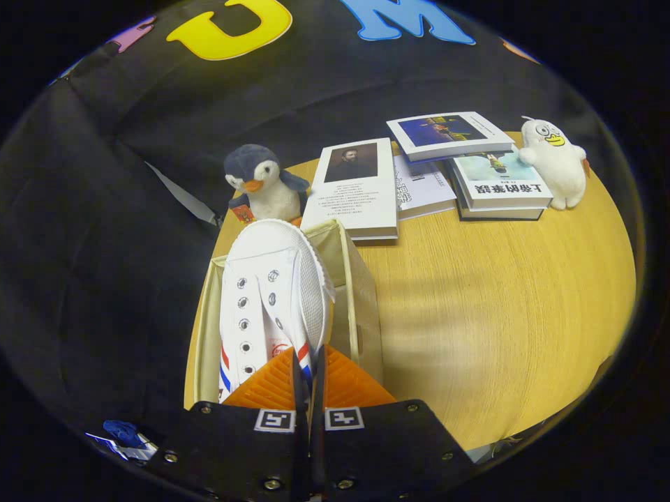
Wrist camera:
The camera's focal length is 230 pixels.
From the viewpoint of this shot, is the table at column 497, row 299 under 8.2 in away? no
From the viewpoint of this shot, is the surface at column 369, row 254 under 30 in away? yes
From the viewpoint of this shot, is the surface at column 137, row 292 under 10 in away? no
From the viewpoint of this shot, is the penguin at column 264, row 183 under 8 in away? no
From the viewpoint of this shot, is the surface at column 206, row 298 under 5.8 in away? no
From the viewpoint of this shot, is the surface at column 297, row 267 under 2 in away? no
